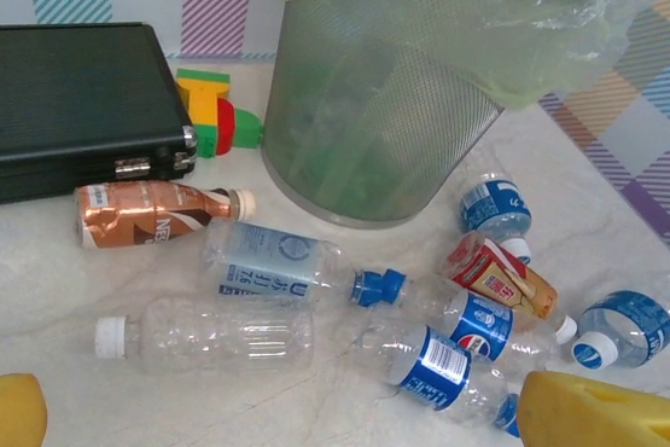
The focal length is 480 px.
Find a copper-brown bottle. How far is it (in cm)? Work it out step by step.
Position in the image: (145, 215)
Opposite edges: (76, 219), (253, 199)
Size in the image = √((253 − 76)² + (219 − 199)²) = 178 px
Actual size ≈ 16.3 cm
Distance = focal length × actual size / size in the image = 480 × 16.3 / 178 = 44.0 cm
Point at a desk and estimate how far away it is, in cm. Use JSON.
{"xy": [42, 305], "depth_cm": 38.8}
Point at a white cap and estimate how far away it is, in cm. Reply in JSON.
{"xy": [110, 338], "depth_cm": 33.9}
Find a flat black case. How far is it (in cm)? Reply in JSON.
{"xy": [18, 111], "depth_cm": 42.5}
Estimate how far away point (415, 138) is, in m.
0.417
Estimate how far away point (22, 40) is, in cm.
48.6
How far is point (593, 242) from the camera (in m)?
0.577
